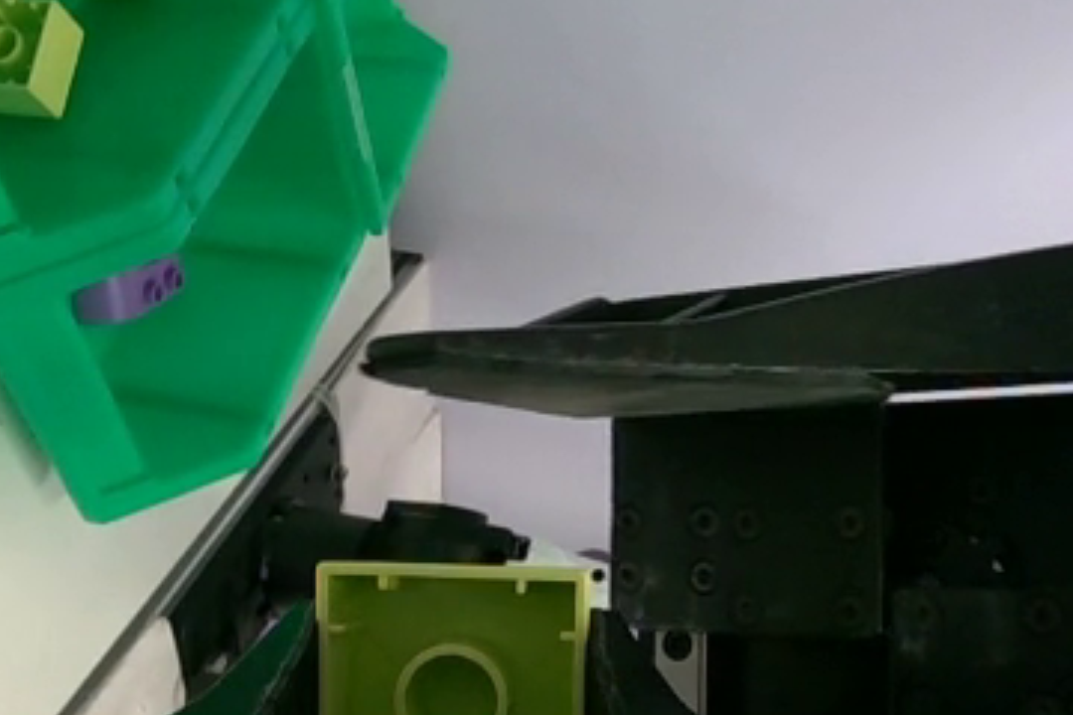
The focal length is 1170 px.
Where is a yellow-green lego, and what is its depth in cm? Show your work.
Location: (13, 55)
Opposite edges: (10, 115), (20, 5)
Size in the image = √((20 − 10)² + (115 − 5)²) = 110 px
True size ≈ 3.5 cm
Distance from the camera = focal length × true size ÷ size in the image = 1170 × 3.5 ÷ 110 = 37.2 cm
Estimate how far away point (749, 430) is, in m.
0.20
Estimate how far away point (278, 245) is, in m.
0.51
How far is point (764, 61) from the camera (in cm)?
70.6
